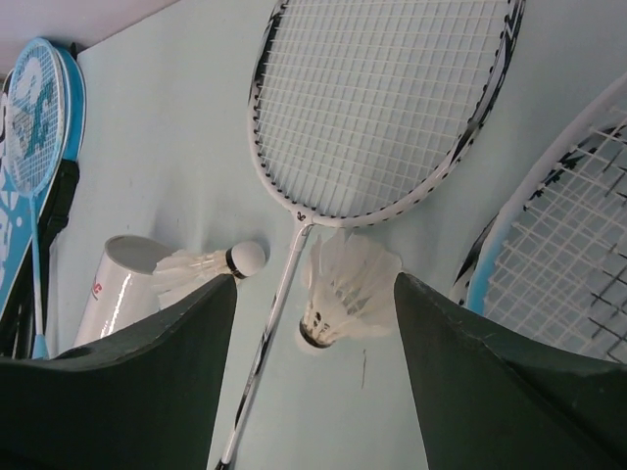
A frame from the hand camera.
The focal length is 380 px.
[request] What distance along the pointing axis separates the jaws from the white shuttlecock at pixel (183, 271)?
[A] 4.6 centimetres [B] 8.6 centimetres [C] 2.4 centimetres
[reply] B
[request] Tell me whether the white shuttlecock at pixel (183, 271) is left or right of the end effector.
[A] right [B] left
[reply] B
